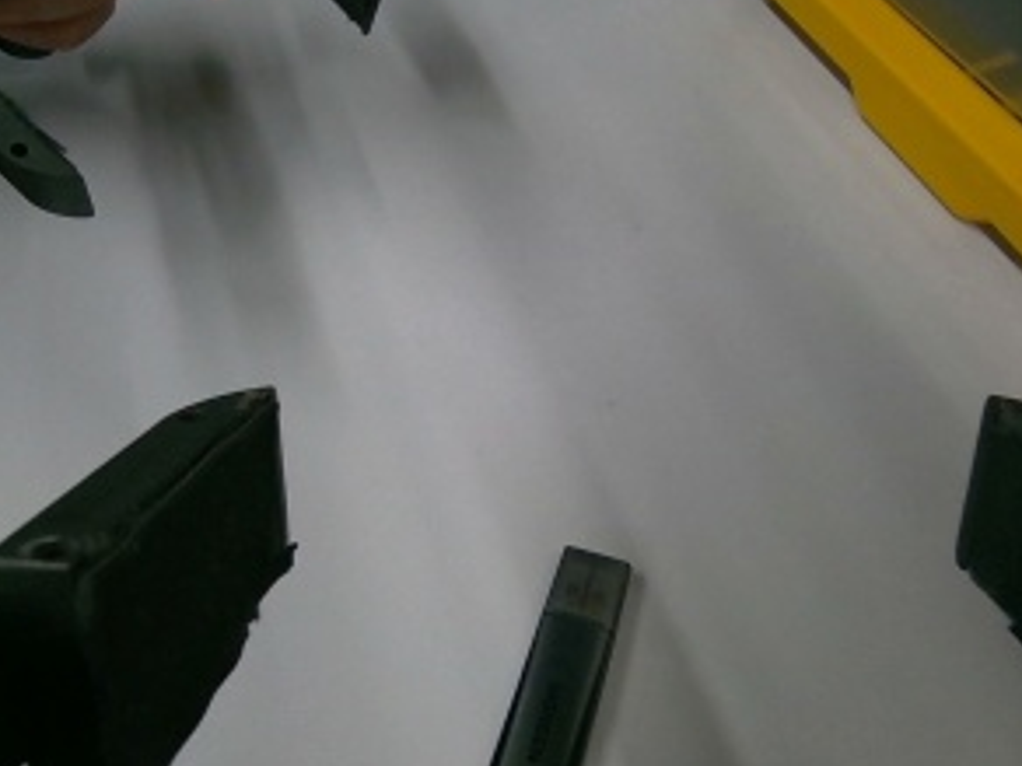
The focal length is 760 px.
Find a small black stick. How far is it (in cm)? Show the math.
Location: (558, 662)
Endpoints: (528, 662), (601, 687)
Size in pixels = √((601 − 528)² + (687 − 662)²) = 77 px
True size ≈ 1.6 cm
Distance = focal length × true size ÷ size in pixels = 760 × 1.6 ÷ 77 = 15.8 cm
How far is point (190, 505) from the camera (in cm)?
7.1
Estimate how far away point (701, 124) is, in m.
0.249
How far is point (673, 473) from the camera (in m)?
0.189
